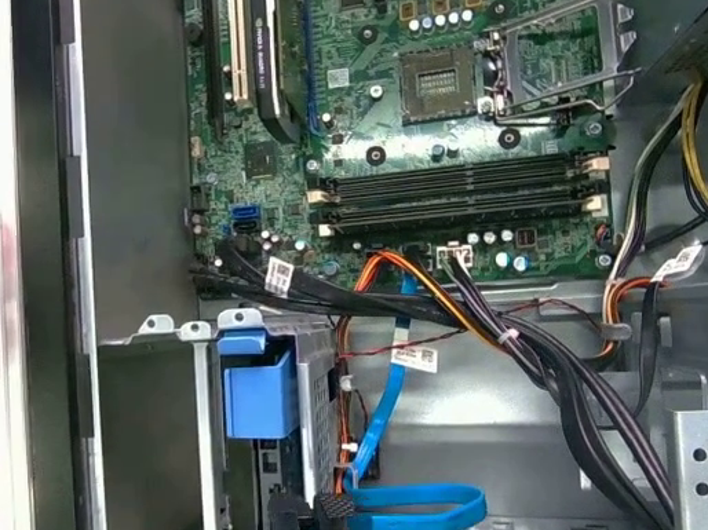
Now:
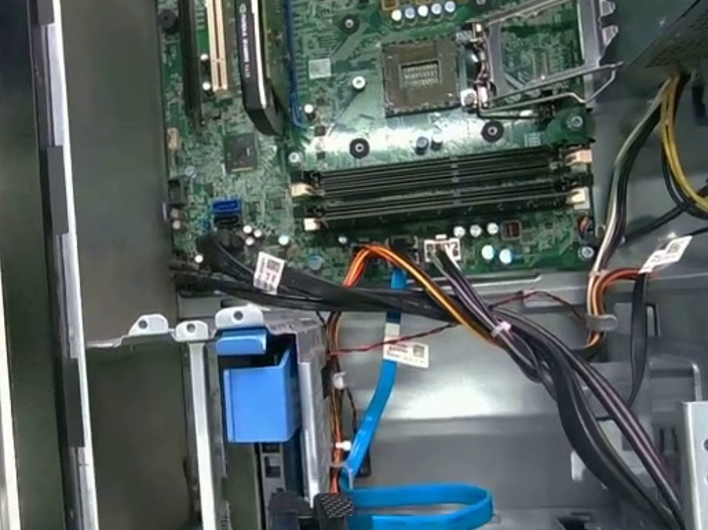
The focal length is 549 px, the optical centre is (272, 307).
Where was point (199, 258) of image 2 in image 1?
[218, 262]
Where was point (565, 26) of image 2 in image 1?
[585, 33]
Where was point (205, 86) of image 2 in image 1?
[227, 96]
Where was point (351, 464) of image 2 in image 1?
[357, 465]
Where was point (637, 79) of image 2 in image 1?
[658, 84]
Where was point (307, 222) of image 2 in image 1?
[322, 228]
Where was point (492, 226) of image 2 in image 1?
[506, 233]
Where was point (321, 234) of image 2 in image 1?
[336, 240]
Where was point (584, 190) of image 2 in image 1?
[601, 198]
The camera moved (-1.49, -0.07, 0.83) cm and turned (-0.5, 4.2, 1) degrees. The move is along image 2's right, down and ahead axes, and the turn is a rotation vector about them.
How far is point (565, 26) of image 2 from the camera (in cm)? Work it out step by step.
In image 1: (585, 33)
Lens distortion: small
Without the rotation = (585, 33) rotated by (0.5, -4.2, -1) degrees = (530, 32)
Parallax in x = 530 - 565 = -35 px
Pixels from centre = 530 - 272 = 258 px
Depth = (focal length * move right - pixels from centre * move ahead) / parallax = (549 * (-1.49) - 258 * 0.83) / (-35) = (-818.01 - 214.14) / (-35) = -1032.15 / (-35) = 29.5 cm
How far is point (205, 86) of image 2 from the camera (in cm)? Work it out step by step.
In image 1: (227, 96)
Lens distortion: small
Without the rotation = (227, 96) rotated by (0.5, -4.2, -1) degrees = (182, 90)
Parallax in x = 182 - 205 = -23 px
Pixels from centre = 182 - 272 = -90 px
Depth = (focal length * move right - pixels from centre * move ahead) / parallax = (549 * (-1.49) - (-90) * 0.83) / (-23) = (-818.01 - (-74.7)) / (-23) = -743.31 / (-23) = 32.3 cm
